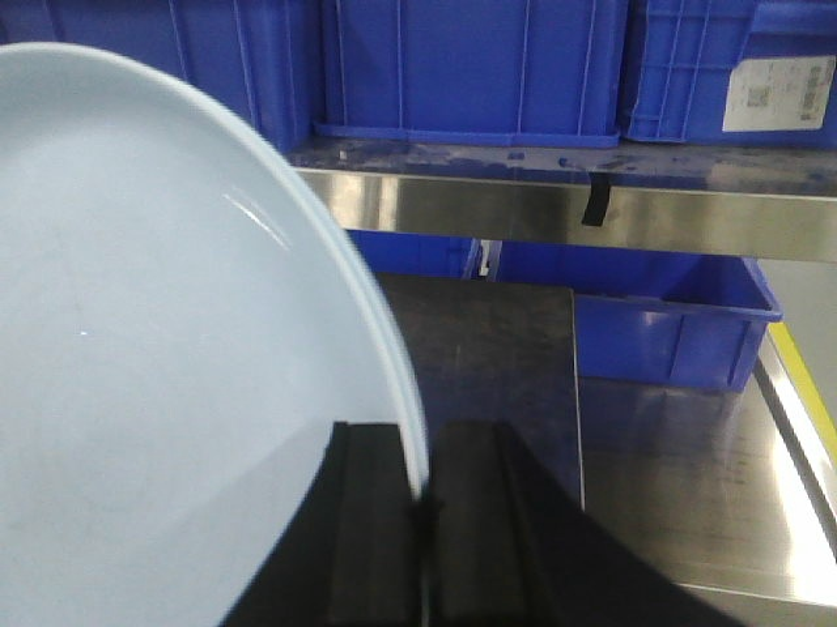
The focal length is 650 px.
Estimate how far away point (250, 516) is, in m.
0.151
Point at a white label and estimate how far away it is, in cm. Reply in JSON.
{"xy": [777, 96], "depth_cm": 68.6}
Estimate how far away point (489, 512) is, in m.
0.088
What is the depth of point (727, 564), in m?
0.832
